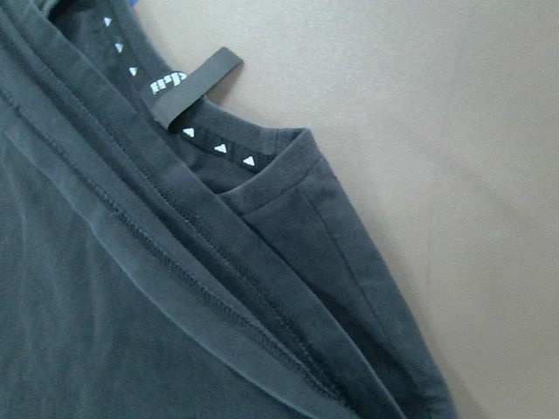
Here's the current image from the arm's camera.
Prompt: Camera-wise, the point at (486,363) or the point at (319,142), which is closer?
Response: point at (486,363)

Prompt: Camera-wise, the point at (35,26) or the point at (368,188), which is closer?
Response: point at (368,188)

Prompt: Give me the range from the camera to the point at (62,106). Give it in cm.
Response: 24.9

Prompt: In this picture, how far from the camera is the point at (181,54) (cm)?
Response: 23.4

